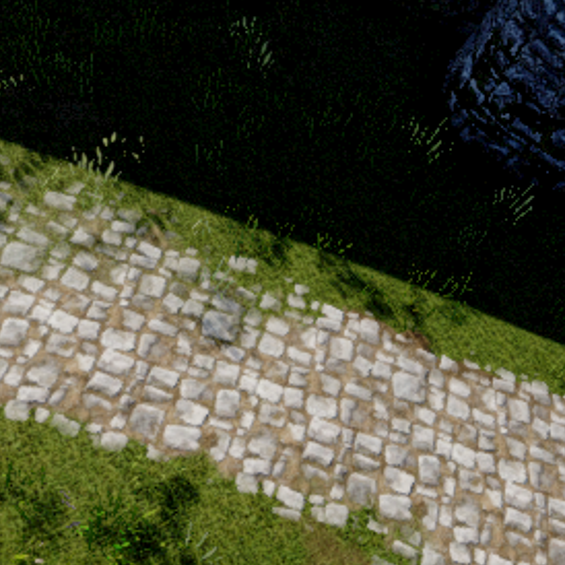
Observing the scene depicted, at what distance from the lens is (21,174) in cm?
966

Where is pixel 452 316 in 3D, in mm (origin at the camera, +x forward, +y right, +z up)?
(10114, 2647, -506)

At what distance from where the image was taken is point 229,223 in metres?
10.1

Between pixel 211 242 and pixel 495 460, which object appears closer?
pixel 495 460

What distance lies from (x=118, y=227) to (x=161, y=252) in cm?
72

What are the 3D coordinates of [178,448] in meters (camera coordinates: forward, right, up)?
(7.99, -1.22, -1.95)

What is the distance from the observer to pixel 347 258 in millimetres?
10286

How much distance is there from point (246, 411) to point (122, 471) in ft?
5.42

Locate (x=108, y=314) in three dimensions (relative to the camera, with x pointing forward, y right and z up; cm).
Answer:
(878, -226, -40)

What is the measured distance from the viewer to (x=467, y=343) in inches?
393

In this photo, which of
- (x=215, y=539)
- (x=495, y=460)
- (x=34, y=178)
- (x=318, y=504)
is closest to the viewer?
(x=215, y=539)

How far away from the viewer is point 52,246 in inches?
359

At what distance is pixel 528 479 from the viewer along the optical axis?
29.4ft

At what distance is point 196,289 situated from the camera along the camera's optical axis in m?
9.34

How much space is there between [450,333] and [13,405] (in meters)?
6.11

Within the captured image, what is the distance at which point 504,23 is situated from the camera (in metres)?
12.1

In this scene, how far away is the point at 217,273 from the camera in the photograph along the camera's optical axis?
377 inches

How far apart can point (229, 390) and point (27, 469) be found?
249 cm

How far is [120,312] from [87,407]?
1.39 m

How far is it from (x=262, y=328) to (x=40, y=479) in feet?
11.0

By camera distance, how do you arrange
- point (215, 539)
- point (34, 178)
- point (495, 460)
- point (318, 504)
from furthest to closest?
point (34, 178) → point (495, 460) → point (318, 504) → point (215, 539)

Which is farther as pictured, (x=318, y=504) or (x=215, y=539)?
(x=318, y=504)
